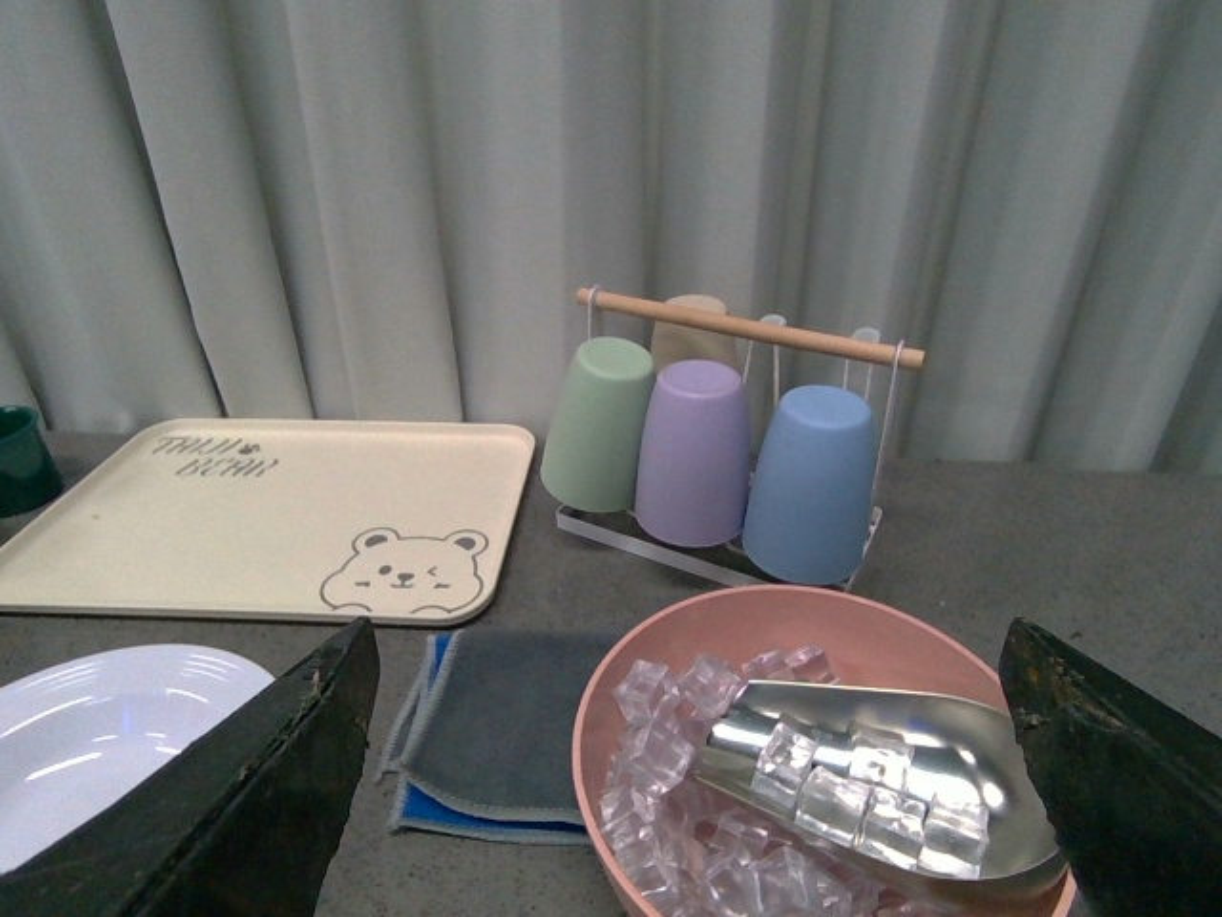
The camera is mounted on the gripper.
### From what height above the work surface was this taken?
About 353 mm

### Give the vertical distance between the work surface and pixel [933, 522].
About 0 mm

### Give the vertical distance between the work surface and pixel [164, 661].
About 33 mm

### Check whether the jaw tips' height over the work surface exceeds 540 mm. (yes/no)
No

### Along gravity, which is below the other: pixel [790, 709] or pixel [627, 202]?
Pixel [790, 709]

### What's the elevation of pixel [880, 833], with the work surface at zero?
About 84 mm

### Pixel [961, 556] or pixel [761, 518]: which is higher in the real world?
Pixel [761, 518]

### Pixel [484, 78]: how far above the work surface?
About 319 mm

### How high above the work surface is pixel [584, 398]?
About 140 mm

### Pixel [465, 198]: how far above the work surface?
About 229 mm

